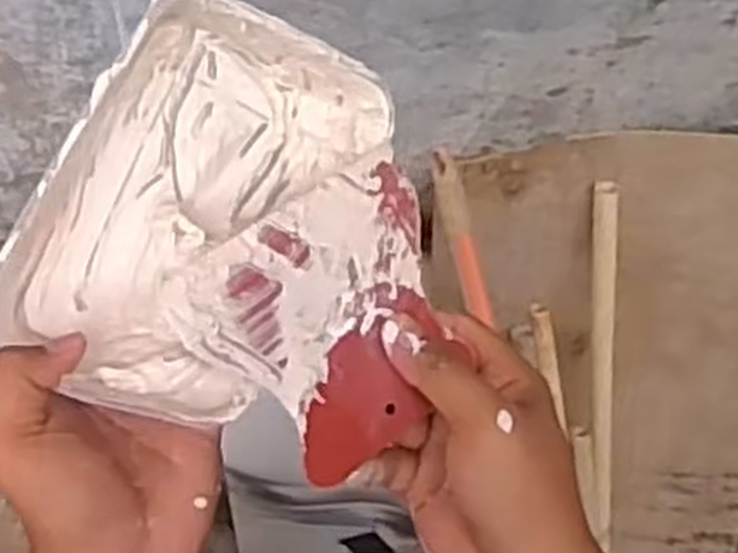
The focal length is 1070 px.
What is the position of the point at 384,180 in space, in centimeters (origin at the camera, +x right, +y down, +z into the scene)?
(0.6, -4.0, 45.7)

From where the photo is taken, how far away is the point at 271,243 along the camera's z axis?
0.43 m

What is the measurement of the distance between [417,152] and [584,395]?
376mm

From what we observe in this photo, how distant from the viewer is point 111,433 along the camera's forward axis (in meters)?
0.44

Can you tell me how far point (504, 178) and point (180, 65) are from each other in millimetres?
570

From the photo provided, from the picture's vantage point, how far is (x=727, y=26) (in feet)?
2.63

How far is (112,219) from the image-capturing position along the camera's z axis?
446mm

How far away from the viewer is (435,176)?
92.7cm

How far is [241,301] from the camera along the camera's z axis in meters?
0.42

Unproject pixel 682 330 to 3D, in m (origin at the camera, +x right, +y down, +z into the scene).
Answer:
(0.351, 0.062, 1.209)

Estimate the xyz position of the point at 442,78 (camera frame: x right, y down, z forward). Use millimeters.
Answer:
(54, -146, 800)

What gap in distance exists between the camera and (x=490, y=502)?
42.0cm

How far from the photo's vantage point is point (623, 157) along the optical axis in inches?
39.42

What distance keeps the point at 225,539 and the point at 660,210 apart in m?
0.75

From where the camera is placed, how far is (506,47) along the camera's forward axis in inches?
30.21

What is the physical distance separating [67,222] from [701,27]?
53.2 cm
